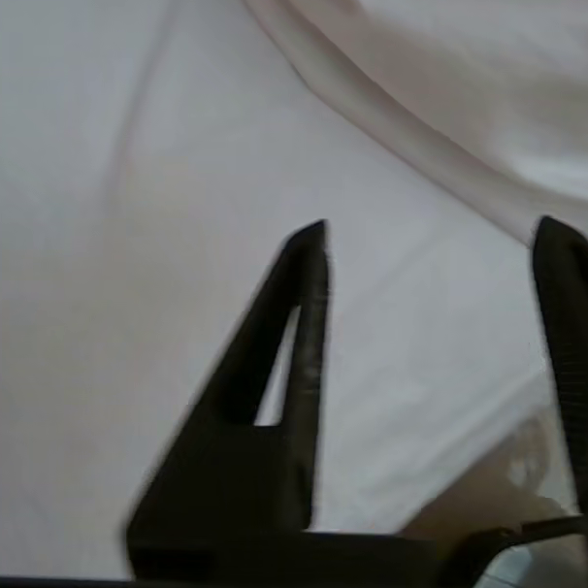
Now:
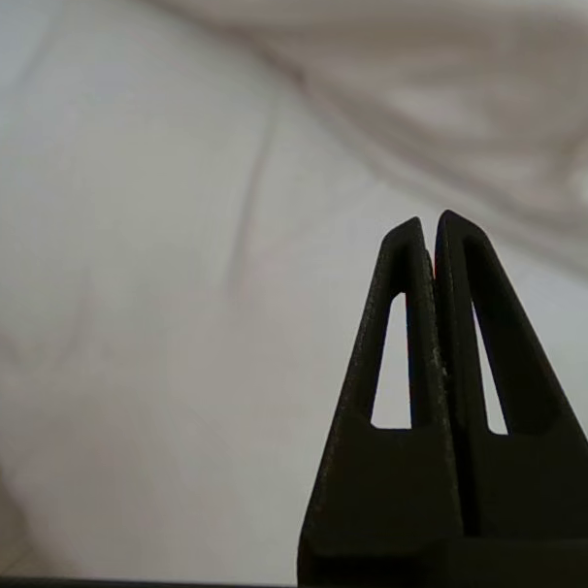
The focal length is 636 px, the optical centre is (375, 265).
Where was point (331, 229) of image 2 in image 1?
[238, 143]
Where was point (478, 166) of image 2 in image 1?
[424, 99]
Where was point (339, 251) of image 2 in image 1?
[244, 172]
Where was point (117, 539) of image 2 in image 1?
out of view
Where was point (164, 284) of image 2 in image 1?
[17, 181]
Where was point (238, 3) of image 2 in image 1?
out of view
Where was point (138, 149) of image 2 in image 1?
out of view
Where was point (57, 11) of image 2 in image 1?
out of view
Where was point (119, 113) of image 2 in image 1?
out of view
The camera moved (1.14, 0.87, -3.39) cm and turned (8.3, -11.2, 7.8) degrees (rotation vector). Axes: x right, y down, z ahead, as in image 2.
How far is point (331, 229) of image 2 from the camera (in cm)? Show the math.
Same point in image 1: (238, 143)
Lens distortion: small
Corrected for the turn = (238, 143) rotated by (-8.3, 11.2, -7.8) degrees = (357, 249)
Disparity in x = 357 - 331 = 26 px
Pixels from centre = 357 - 375 = -18 px
Depth = (focal length * move right - pixels from centre * move ahead) / disparity = (636 * 1.14 - (-18) * (-3.39)) / 26 = (725.04 - 61.02) / 26 = 664.02 / 26 = 25.5 cm
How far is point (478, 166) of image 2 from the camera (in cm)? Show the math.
Same point in image 1: (424, 99)
Lens distortion: small
Corrected for the turn = (424, 99) rotated by (-8.3, 11.2, -7.8) degrees = (532, 177)
Disparity in x = 532 - 478 = 54 px
Pixels from centre = 532 - 375 = 157 px
Depth = (focal length * move right - pixels from centre * move ahead) / disparity = (636 * 1.14 - 157 * (-3.39)) / 54 = (725.04 - (-532.23)) / 54 = 1257.27 / 54 = 23.3 cm
